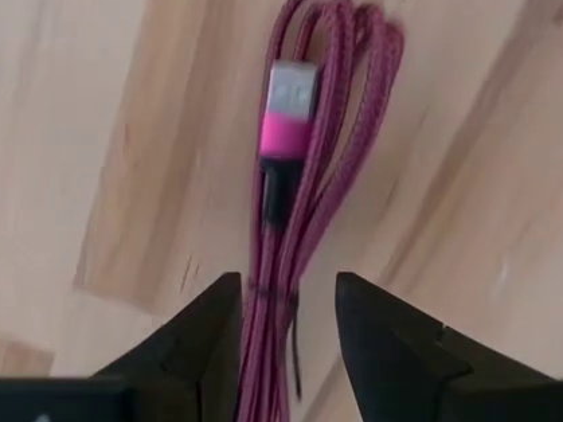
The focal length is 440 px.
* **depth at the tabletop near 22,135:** 11.9 cm
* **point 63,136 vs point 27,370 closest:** point 63,136
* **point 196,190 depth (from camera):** 12.5 cm
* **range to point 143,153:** 12.2 cm
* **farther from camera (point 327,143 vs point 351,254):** point 351,254
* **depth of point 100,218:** 12.7 cm
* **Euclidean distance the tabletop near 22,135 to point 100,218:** 3.2 cm
